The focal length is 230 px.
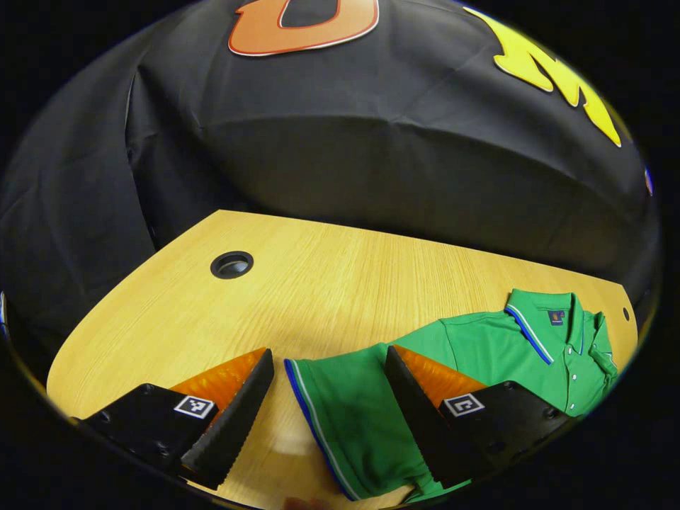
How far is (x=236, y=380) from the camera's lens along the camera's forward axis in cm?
9.4

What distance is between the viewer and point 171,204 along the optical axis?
0.382 meters

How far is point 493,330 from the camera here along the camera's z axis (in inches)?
6.92

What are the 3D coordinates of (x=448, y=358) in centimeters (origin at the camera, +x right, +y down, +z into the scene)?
(8.9, 9.4, 15.1)

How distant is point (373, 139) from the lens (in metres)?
0.257

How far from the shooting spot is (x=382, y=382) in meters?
0.135

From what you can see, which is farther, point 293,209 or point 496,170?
point 293,209

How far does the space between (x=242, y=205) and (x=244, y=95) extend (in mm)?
223

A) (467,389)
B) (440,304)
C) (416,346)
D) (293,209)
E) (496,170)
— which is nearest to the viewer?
(467,389)

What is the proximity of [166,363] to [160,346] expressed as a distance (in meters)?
0.020

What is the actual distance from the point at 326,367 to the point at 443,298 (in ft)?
0.445

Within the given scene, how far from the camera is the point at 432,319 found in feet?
0.602

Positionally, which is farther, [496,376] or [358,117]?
[358,117]

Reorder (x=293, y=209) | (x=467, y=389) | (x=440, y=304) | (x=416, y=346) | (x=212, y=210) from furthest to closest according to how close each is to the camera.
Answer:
(x=212, y=210) > (x=293, y=209) > (x=440, y=304) > (x=416, y=346) > (x=467, y=389)

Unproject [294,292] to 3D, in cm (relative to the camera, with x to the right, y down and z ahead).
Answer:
(-4.2, 3.9, 20.3)

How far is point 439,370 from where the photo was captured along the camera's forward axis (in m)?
0.107

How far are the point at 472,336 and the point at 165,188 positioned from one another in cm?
58.1

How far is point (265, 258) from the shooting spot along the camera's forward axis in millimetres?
245

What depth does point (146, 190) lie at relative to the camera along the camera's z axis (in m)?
0.340

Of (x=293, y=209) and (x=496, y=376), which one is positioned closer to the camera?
(x=496, y=376)

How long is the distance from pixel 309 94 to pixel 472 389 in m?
0.370

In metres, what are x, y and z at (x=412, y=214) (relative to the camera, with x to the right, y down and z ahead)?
(0.106, -0.066, 0.313)

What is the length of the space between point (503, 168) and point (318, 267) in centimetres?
28.4
